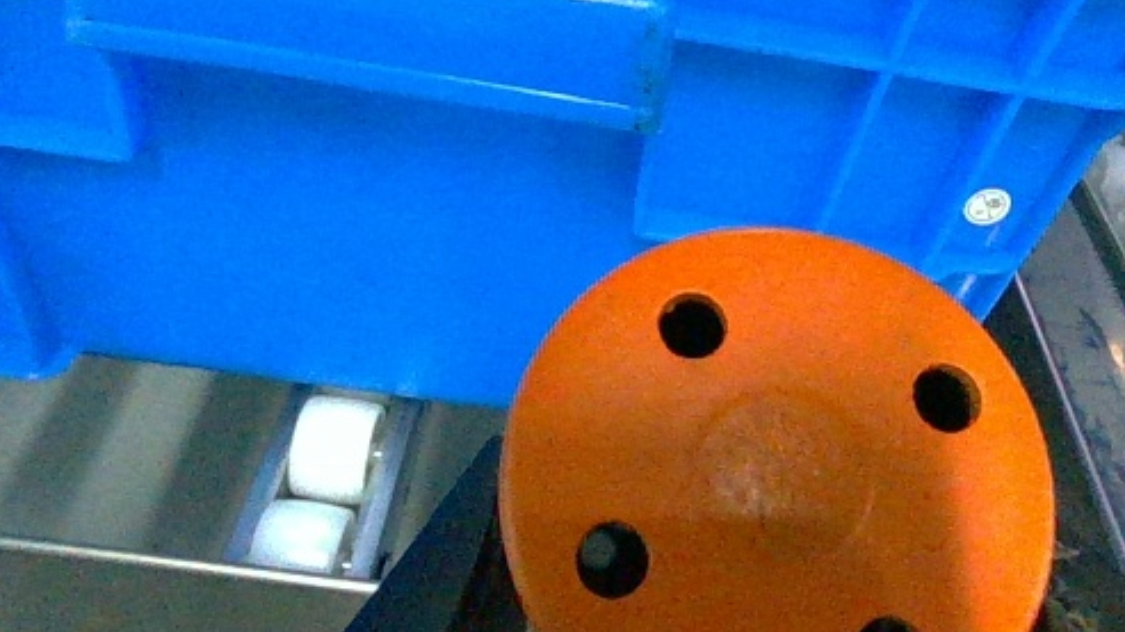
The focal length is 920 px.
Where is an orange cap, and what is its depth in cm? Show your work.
Pixel: (779, 505)
Endpoints: (498, 507), (1055, 507)
Size in the image = 1055 − 498 = 557 px
Physical size ≈ 4.4 cm
Depth = focal length × physical size ÷ size in the image = 920 × 4.4 ÷ 557 = 7.3 cm
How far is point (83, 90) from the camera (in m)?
0.174
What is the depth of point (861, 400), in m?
0.072
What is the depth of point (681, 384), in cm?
7.2
